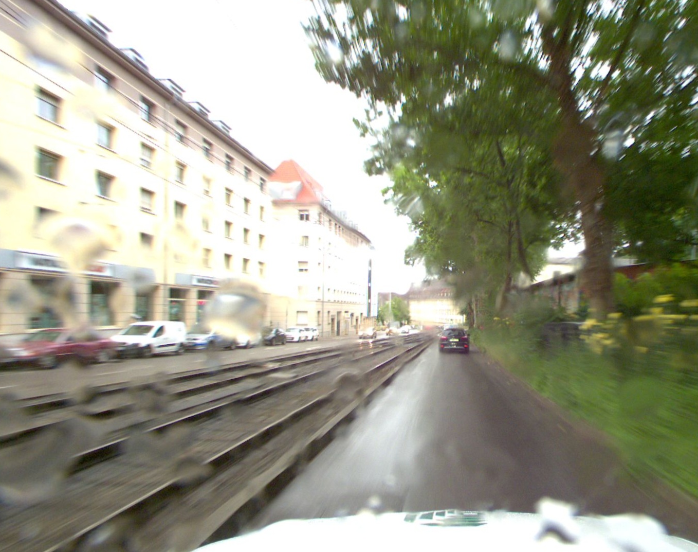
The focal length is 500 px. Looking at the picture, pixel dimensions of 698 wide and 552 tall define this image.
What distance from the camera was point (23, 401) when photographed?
41.4 feet

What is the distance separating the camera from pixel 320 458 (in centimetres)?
620

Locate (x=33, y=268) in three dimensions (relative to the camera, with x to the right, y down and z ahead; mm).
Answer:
(-14107, -176, 26076)

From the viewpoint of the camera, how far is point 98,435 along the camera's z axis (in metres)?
8.83

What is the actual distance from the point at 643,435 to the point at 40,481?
23.4 ft

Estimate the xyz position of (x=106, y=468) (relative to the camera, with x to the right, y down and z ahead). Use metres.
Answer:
(-2.86, 2.33, 6.47)

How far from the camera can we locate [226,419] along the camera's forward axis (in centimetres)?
953

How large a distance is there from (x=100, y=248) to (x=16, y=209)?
540 cm

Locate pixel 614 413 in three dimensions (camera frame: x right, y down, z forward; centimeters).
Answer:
(347, 176, 588)

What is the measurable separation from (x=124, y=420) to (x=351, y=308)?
7055 cm

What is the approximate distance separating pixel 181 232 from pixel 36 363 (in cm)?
2004

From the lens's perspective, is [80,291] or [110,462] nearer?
[110,462]

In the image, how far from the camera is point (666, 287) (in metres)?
16.0

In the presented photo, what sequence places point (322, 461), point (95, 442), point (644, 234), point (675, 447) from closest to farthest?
point (675, 447) < point (322, 461) < point (95, 442) < point (644, 234)

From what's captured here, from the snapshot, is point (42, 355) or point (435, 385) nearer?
point (435, 385)

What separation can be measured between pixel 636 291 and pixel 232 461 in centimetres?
2291

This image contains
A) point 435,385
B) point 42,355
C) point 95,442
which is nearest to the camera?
point 95,442

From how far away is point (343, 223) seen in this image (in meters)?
74.3

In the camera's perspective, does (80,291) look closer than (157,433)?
No

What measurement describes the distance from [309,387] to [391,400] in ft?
12.4

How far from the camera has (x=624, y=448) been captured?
5080 mm

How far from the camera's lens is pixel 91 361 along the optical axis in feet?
72.2

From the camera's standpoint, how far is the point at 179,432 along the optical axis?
808 centimetres
